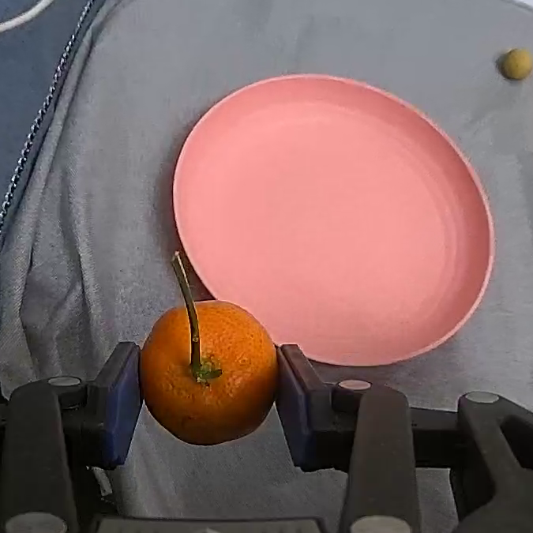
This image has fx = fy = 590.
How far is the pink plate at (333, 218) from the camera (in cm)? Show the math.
Real size ≈ 20.1 cm
Opposite edges: (201, 119), (470, 316)
Size in pixels = sqrt((470 - 201)^2 + (316 - 119)^2) = 333 px
Distance = focal length * real size / size in pixels = 590 * 20.1 / 333 = 35.6 cm
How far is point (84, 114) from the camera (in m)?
0.35
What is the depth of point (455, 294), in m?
0.33
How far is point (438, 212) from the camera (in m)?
0.36
